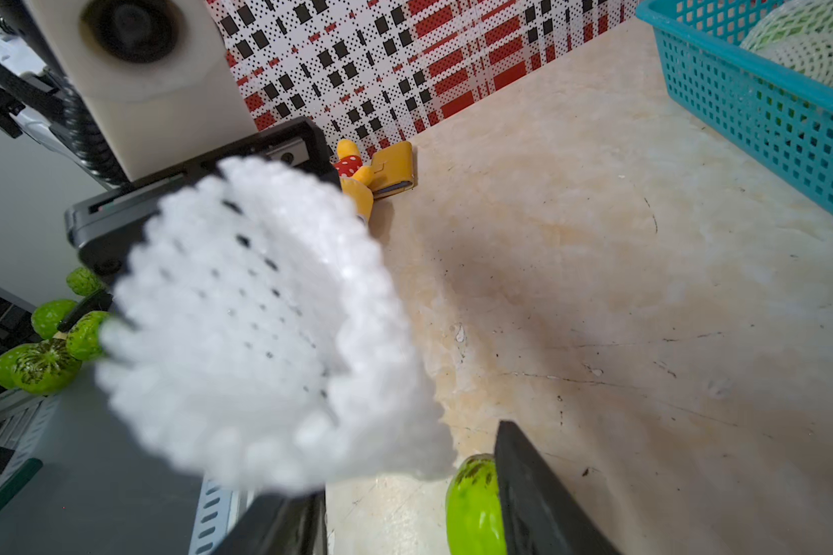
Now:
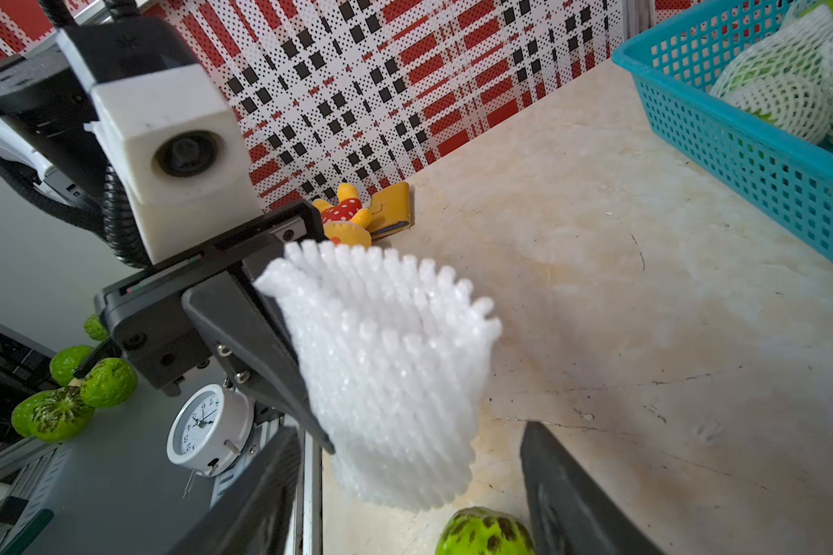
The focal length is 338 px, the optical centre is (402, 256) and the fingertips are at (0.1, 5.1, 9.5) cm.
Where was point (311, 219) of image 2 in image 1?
[315, 144]
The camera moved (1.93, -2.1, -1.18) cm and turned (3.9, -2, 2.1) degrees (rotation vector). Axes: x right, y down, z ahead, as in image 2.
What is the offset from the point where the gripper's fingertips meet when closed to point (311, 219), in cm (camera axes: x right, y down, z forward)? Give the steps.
Match in image 1: (315, 144)
Lens distortion: small, but non-square pixels can throw off triangulation
Depth ≈ 18.6 cm
Right of the camera = (x − centre x) × depth ÷ focal length = (311 − 402) × 18.6 ÷ 338 = -5.0 cm
Down from the camera = (y − centre y) × depth ÷ focal length = (219 − 256) × 18.6 ÷ 338 = -2.0 cm
Offset = (right, down, depth) − fingertips = (-5.0, -2.0, 18.6) − (0.1, 5.1, 9.5) = (-5.1, -7.1, 9.1) cm
Is that point where the fingertips would close? no
